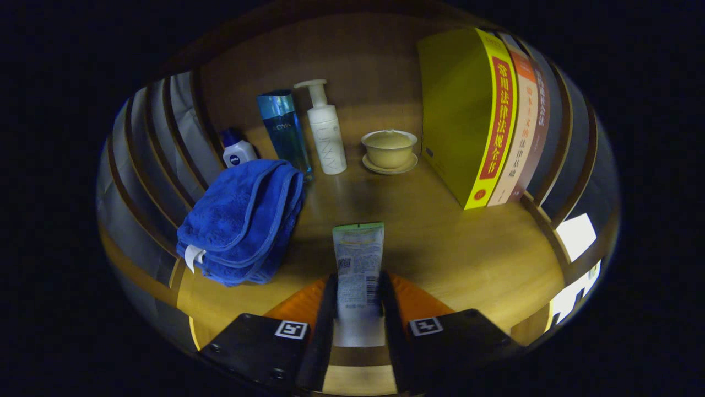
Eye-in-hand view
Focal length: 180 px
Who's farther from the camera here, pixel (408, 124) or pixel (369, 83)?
pixel (408, 124)
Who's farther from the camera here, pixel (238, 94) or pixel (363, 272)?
pixel (238, 94)
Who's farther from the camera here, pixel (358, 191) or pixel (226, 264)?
pixel (358, 191)
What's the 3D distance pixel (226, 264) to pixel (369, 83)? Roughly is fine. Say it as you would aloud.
thirty-six centimetres
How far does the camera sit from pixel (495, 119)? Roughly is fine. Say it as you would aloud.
thirteen centimetres
